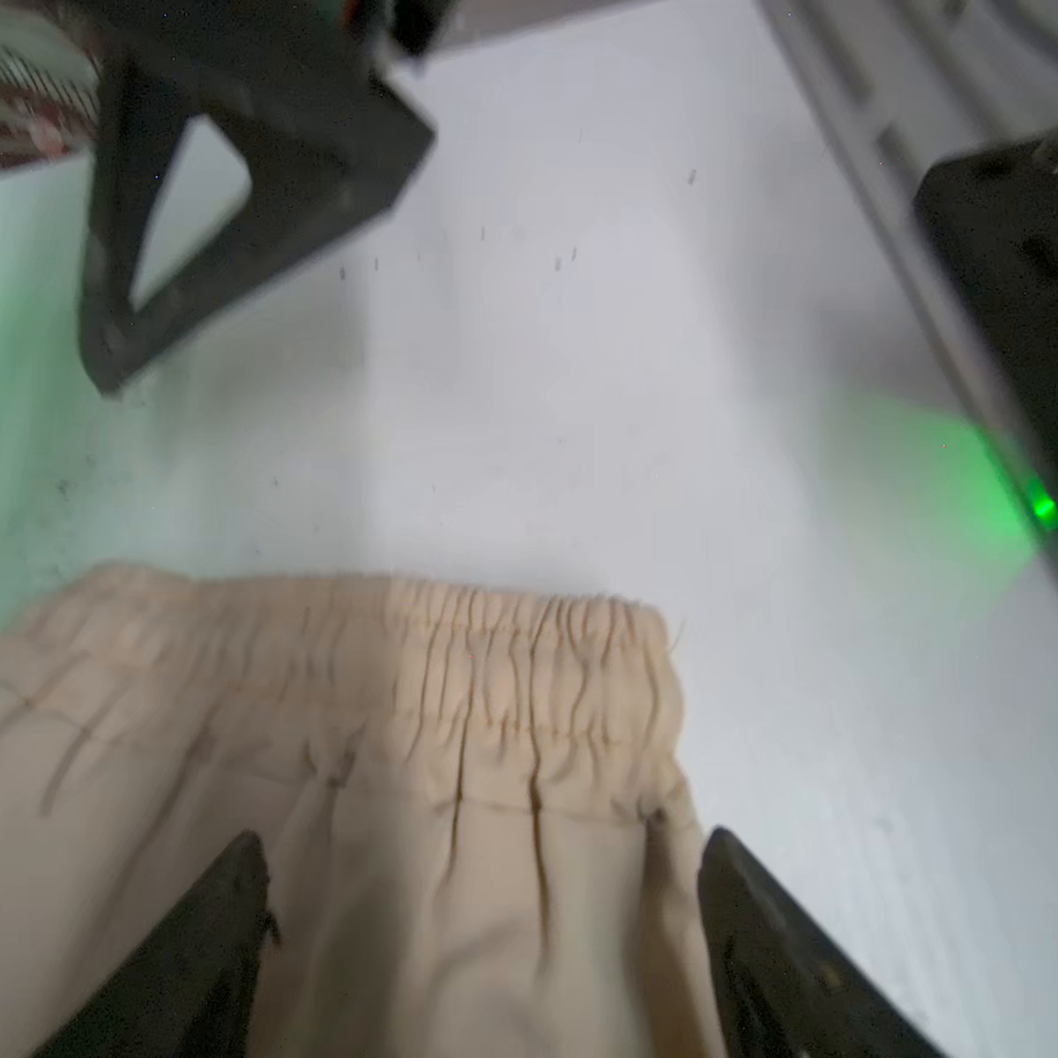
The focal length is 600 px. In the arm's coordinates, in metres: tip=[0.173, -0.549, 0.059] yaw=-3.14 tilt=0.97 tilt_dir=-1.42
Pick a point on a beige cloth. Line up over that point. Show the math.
Beige cloth: at (436, 736)
Going straight down, the gripper lands at: (506, 858)
Error right in the picture ≈ -0.015 m
Error up in the picture ≈ 0.023 m
Picture right, in the arm's axes = (cos(yaw), sin(yaw)) = (cos(-3.14), sin(-3.14)) = (-1.000, -0.002)
Picture up, in the arm's axes = (-sin(yaw), cos(yaw)) = (0.002, -1.000)
Move = error right · picture right + error up · picture up = -0.015 · (-1.000, -0.002) + 0.023 · (0.002, -1.000) = (0.015, -0.023) m
New position = tip + move = (0.173, -0.549) + (0.015, -0.023) = (0.188, -0.572) m
Distance to move = √(0.015² + (-0.023)²) = 0.027 m
Lined up already (within 0.02 m)? 0.027 ≥ 0.02, so no
